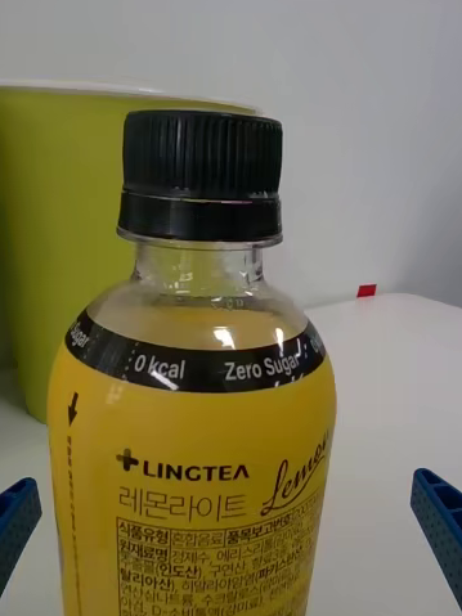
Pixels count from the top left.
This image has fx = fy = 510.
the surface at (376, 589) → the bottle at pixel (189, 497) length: 201mm.
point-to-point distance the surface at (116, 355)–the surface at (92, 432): 14mm.
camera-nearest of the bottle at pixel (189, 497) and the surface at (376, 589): The bottle at pixel (189, 497).
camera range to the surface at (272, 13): 553mm.
